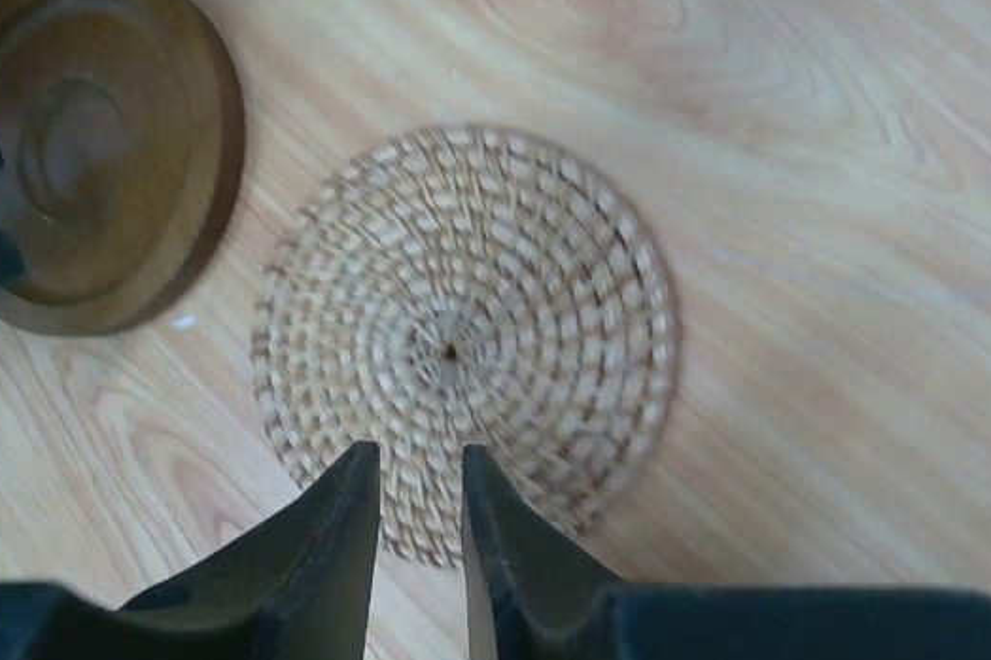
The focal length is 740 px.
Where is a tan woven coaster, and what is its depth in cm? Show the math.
Location: (466, 294)
Edges: (303, 224), (635, 462)
Apparent span = √((635 - 303)² + (462 - 224)²) = 408 px
Physical span ≈ 10.3 cm
Depth = focal length × physical span / apparent span = 740 × 10.3 / 408 = 18.7 cm
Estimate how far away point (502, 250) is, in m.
0.18
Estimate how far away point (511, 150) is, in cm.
17.7
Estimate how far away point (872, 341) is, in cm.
15.2
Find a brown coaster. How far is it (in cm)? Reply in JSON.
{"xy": [101, 78], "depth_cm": 20.8}
